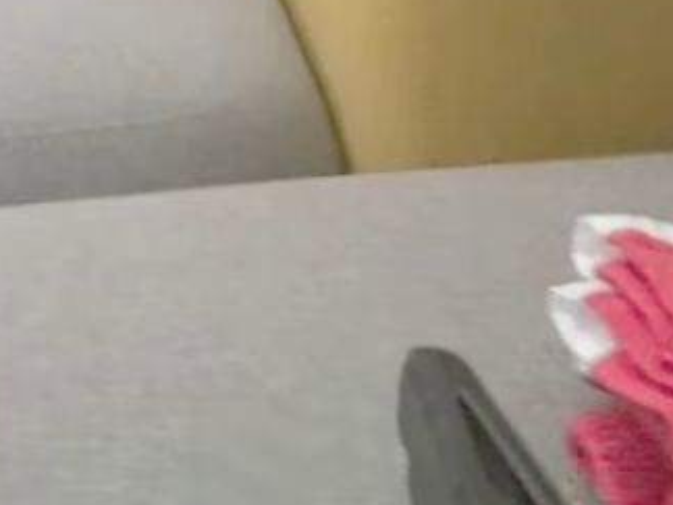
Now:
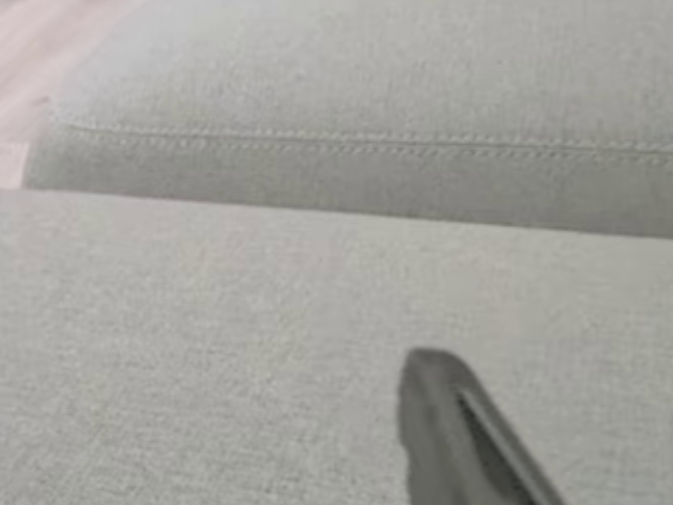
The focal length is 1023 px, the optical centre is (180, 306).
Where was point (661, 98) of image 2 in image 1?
[20, 88]
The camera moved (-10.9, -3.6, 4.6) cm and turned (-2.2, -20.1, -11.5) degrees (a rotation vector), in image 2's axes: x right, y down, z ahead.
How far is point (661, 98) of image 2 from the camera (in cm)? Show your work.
Match in image 1: (20, 88)
Lens distortion: small
Corrected for the turn = (20, 88) rotated by (2.2, 20.1, 11.5) degrees = (433, 51)
Disparity in x = 433 - 661 = -228 px
Pixels from centre = 433 - 180 = 253 px
Depth = (focal length · move right - pixels from centre · move ahead) / disparity = (1023 · (-10.9) - 253 · 4.6) / (-228) = (-11150.7 - 1163.8) / (-228) = -12314.5 / (-228) = 54.0 cm
